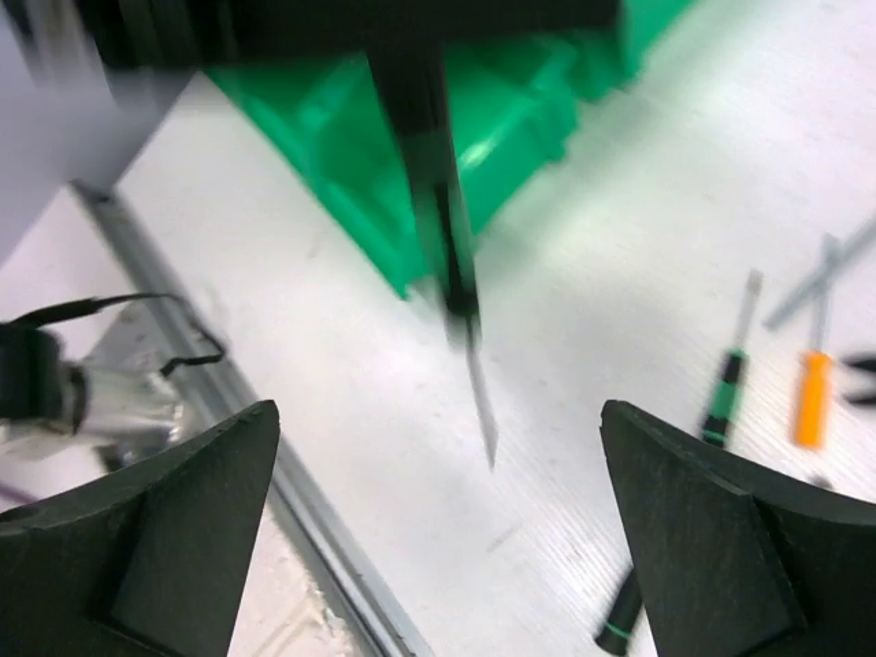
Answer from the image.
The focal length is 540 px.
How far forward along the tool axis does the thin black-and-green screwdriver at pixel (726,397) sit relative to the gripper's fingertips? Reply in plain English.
Roughly 8.7 cm ahead of the tips.
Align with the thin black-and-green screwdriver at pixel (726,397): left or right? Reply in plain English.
The answer is right.
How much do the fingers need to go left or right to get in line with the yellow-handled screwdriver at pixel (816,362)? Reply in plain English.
20.0 cm right, more or less.
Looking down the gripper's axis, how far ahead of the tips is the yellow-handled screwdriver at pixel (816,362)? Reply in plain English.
9.3 cm or so.
